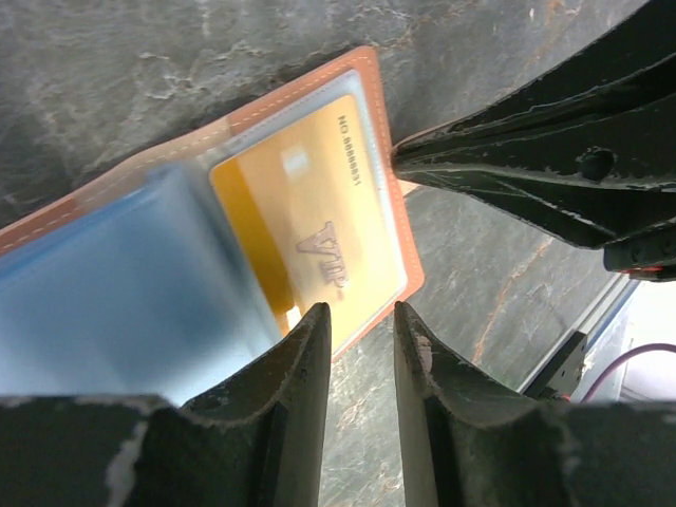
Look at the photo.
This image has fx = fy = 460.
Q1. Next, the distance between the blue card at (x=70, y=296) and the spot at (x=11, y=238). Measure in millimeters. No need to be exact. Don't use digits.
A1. Seventeen millimetres.

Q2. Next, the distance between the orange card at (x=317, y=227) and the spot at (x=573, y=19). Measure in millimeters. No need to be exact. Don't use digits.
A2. Two hundred five millimetres.

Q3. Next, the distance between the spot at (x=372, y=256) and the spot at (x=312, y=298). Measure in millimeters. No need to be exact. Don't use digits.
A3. Thirty millimetres.

